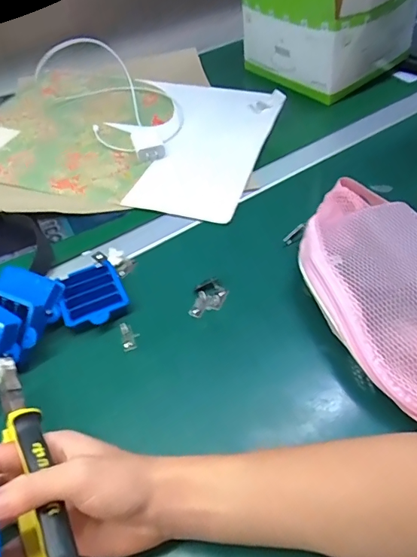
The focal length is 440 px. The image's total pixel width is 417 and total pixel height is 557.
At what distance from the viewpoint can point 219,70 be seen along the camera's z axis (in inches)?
34.71

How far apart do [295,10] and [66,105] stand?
40.2 cm

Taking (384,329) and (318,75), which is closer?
(384,329)

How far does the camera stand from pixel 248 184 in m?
0.584

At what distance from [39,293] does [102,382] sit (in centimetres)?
10.7

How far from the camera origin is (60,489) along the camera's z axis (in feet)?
0.866

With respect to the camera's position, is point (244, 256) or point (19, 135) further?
point (19, 135)

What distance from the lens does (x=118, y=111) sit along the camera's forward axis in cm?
71.8

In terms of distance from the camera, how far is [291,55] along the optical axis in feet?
2.270

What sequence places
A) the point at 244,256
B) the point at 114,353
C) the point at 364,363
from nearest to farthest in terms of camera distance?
the point at 364,363 → the point at 114,353 → the point at 244,256

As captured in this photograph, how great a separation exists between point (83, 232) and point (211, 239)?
157 millimetres

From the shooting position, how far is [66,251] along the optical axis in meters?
0.516

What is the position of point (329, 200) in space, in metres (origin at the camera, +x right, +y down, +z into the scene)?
(0.136, -0.088, 0.500)

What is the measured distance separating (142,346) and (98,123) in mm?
433

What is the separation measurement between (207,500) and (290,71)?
0.662 metres

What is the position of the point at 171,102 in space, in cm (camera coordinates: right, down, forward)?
(-6.3, -29.6, 72.4)

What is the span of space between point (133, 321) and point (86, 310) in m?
0.048

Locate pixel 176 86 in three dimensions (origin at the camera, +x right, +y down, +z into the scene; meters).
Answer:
(-0.059, -0.355, 0.795)

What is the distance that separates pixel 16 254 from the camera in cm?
51.2

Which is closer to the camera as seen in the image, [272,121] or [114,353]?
[114,353]

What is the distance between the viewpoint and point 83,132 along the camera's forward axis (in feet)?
2.240

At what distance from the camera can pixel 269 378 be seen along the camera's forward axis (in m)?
0.398

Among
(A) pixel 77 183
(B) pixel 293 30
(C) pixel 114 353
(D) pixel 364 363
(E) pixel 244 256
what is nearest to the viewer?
(D) pixel 364 363
